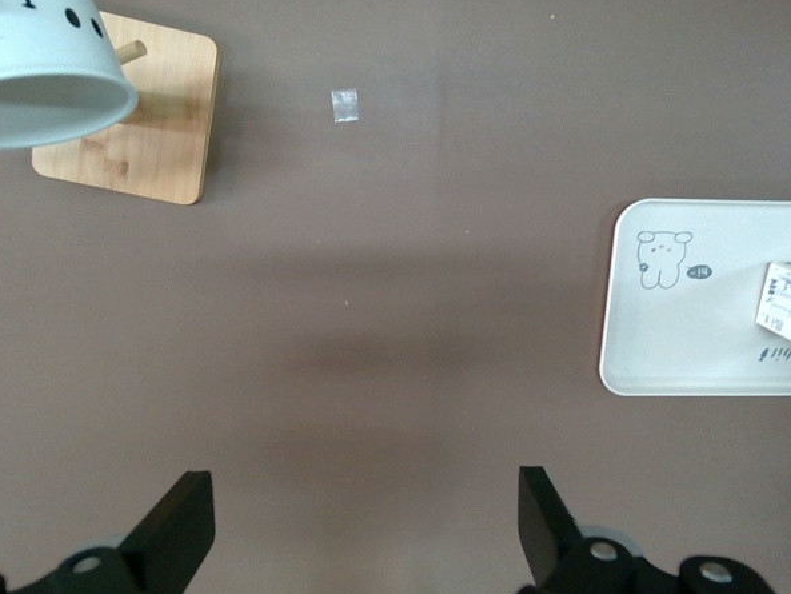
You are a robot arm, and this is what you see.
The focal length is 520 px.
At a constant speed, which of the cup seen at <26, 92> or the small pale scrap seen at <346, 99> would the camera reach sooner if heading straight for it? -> the cup
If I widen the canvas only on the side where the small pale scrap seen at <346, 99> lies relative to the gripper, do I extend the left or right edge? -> left
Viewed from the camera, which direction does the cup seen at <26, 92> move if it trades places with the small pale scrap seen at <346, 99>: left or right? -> right
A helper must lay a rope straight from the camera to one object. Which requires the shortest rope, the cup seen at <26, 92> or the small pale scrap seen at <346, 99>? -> the cup
